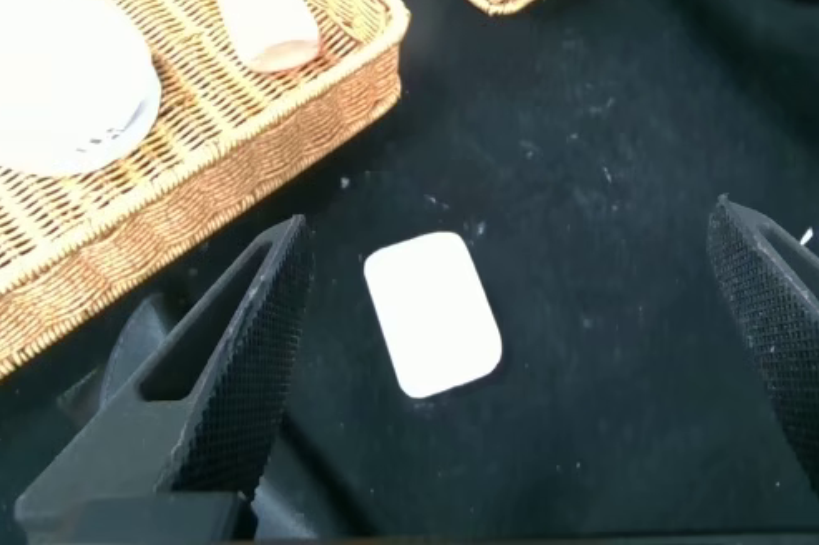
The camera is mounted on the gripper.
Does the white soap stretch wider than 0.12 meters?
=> no
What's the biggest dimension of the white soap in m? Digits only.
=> 0.084
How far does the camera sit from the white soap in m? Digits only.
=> 0.297
